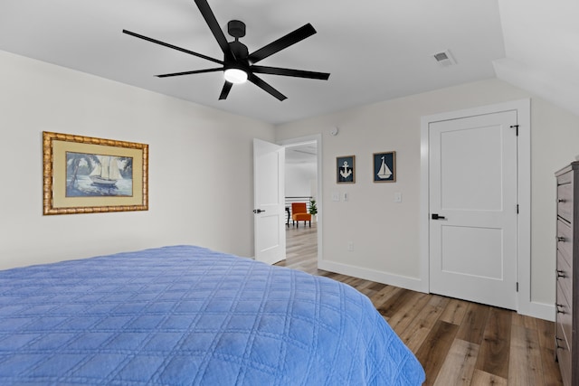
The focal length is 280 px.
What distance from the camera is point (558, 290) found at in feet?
6.13

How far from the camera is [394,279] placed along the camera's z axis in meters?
3.49

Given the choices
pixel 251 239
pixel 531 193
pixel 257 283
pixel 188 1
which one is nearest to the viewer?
pixel 257 283

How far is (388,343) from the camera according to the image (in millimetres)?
1330

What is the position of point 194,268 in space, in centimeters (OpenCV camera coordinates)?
(-57, 46, 166)

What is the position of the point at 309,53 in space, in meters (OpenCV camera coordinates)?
(0.17, -1.19, 2.35)

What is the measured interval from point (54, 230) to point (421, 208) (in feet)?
12.5

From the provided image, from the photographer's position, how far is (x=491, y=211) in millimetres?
2857

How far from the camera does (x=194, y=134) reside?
12.0 feet

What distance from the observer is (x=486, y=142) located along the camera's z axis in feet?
9.40

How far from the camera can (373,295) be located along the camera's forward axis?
10.5 ft

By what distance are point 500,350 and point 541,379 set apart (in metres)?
0.32

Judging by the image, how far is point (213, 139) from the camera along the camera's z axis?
387 cm

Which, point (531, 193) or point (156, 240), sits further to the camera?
point (156, 240)

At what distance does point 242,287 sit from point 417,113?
3018mm

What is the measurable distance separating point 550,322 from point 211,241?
12.3 ft

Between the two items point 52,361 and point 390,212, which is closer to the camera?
point 52,361

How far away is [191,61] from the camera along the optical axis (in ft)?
8.14

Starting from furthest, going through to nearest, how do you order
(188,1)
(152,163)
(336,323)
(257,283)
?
(152,163), (188,1), (257,283), (336,323)

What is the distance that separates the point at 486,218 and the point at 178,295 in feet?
10.0

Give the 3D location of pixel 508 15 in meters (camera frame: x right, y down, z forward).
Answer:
(1.38, -1.11, 1.73)

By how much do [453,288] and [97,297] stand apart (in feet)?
10.9
